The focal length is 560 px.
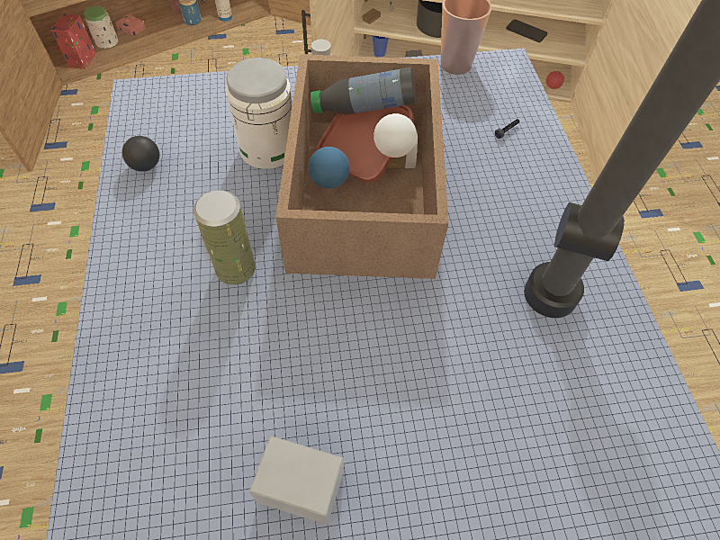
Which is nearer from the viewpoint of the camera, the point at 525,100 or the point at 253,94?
the point at 253,94

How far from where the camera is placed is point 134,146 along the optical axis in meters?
0.799

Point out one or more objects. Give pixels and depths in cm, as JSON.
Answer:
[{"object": "block", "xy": [298, 480], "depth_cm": 54.9}, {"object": "can", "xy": [225, 236], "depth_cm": 64.2}, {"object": "bottle", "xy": [366, 93], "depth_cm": 75.9}, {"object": "ball", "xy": [140, 153], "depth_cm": 80.0}]

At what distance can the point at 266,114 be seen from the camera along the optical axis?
29.69 inches

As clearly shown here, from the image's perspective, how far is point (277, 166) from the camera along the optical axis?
2.758 feet

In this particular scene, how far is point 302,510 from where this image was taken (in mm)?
544

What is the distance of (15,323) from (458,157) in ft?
4.404

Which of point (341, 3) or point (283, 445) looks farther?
point (341, 3)

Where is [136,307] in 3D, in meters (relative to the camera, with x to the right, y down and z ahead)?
(-0.286, 0.048, 0.714)

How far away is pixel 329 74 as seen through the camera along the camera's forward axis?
2.691 feet

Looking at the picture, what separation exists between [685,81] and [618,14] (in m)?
1.560

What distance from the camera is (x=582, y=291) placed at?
2.294ft

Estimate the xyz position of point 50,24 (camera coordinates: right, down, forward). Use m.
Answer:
(-1.197, -0.949, 2.160)

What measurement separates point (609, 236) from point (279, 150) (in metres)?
0.466

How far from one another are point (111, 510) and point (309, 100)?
1.967 feet

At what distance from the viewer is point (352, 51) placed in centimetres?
210.6

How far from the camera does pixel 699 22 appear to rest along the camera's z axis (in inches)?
14.85

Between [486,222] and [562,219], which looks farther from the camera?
[486,222]
